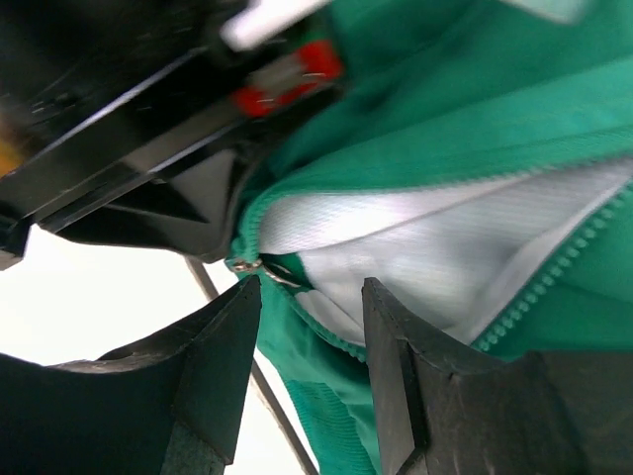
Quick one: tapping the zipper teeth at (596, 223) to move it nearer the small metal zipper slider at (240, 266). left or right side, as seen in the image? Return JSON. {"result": "right"}
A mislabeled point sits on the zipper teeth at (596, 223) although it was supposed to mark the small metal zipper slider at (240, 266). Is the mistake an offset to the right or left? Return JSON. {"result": "right"}
